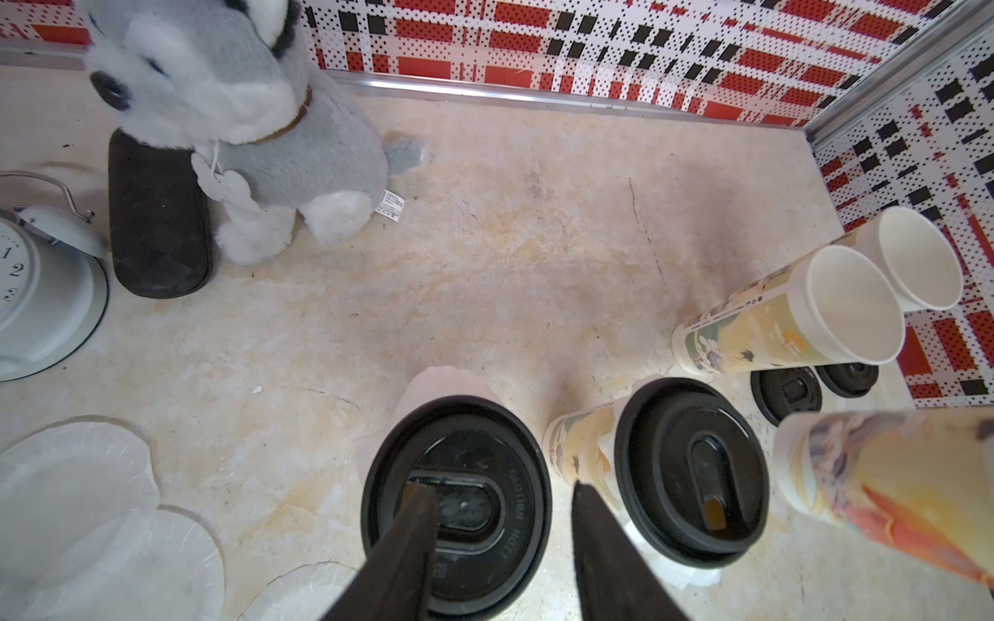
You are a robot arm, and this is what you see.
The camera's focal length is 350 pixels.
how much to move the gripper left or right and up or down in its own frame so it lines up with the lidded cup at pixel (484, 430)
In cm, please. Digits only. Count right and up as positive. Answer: -0.8, -3.2
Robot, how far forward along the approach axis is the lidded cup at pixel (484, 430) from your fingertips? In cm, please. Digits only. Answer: 5.7
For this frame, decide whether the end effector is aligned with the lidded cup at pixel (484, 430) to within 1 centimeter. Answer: Nope
